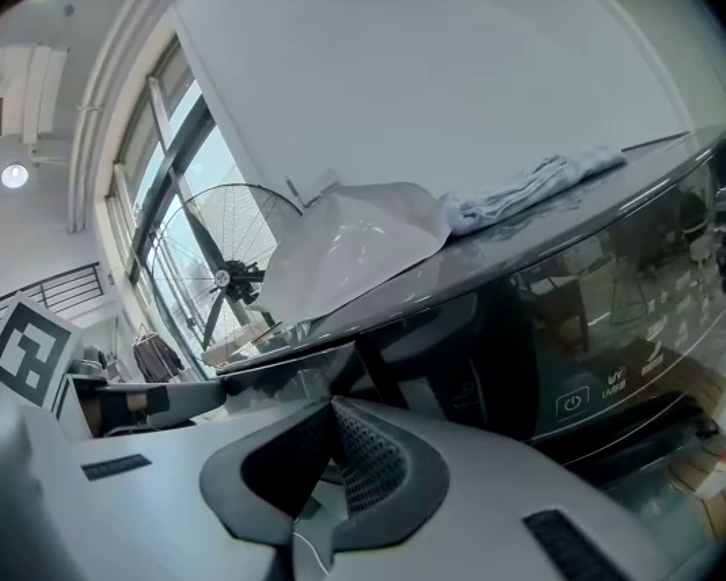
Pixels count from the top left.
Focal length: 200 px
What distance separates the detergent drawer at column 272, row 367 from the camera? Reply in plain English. Along the camera's viewing axis, the detergent drawer at column 272, row 367 is 0.123 m out.
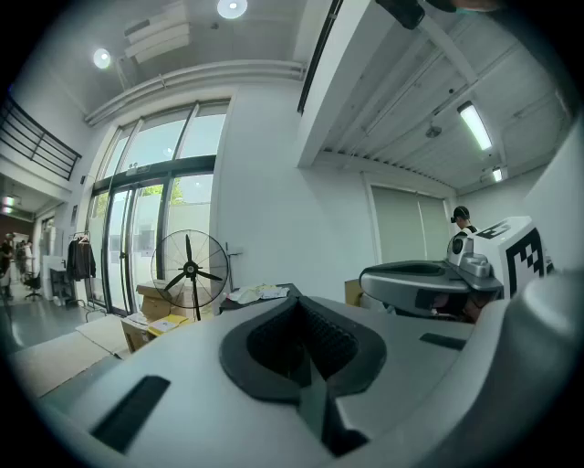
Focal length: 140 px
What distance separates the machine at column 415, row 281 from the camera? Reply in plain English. Along the camera's viewing axis, the machine at column 415, row 281 is 0.088 m out.
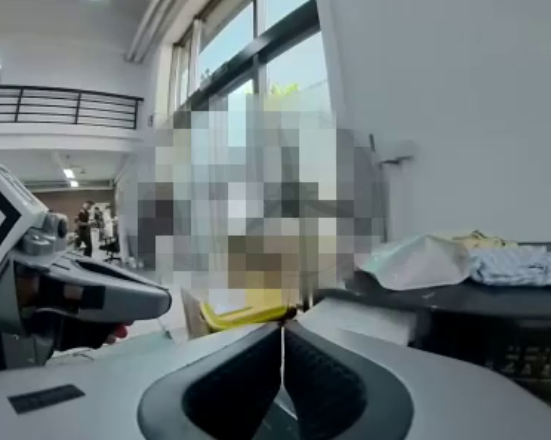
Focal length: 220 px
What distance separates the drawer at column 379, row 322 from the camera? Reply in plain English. Along the camera's viewing axis, the drawer at column 379, row 322 is 0.318 m out.
